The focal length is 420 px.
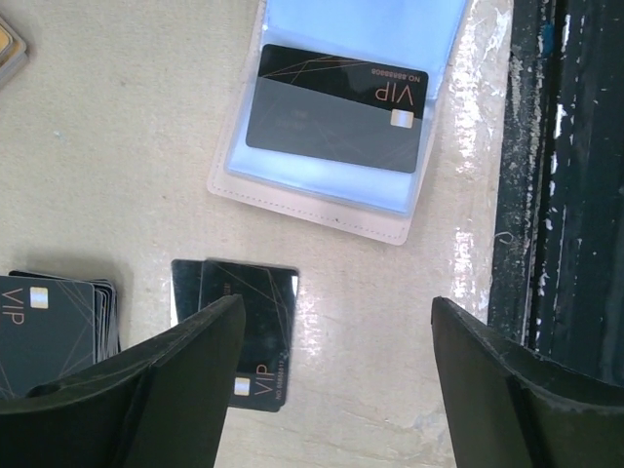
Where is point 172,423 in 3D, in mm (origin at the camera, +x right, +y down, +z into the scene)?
(-30, 41, 92)

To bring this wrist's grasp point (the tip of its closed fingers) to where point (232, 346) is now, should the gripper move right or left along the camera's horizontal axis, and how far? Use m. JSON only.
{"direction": "left", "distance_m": 0.034}

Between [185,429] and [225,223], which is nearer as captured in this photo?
[185,429]

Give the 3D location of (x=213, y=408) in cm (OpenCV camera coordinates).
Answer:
(-2.7, 4.8, 11.8)

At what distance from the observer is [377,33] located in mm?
211

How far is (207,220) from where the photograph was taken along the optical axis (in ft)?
0.784

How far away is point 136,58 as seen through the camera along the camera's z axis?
0.744 feet

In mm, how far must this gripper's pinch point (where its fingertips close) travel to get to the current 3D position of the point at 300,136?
98

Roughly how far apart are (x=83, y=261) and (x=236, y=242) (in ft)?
0.282

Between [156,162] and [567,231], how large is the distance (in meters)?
0.233

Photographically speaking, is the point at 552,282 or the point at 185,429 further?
the point at 552,282

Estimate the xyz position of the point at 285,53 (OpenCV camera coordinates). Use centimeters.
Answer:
(-1.3, -9.1, 21.4)

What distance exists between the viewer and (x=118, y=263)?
24.6 cm

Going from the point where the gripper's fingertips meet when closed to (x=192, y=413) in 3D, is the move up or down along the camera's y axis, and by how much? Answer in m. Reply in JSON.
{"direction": "down", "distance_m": 0.018}

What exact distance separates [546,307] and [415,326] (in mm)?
78

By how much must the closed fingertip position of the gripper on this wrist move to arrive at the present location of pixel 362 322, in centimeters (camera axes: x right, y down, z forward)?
(2.1, 2.6, 9.6)

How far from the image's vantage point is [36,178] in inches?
9.47

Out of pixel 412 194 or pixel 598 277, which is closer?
pixel 412 194

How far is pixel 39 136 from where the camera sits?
0.237m

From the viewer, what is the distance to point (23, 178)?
9.48 inches

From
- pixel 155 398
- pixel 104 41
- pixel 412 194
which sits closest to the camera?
pixel 155 398

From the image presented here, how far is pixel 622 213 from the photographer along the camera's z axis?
0.219 metres

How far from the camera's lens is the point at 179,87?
8.97 inches

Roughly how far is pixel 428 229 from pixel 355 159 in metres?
0.061

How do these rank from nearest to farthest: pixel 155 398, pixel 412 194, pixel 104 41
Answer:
1. pixel 155 398
2. pixel 412 194
3. pixel 104 41

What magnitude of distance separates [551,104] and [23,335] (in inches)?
12.06

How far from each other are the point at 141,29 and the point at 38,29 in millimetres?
51
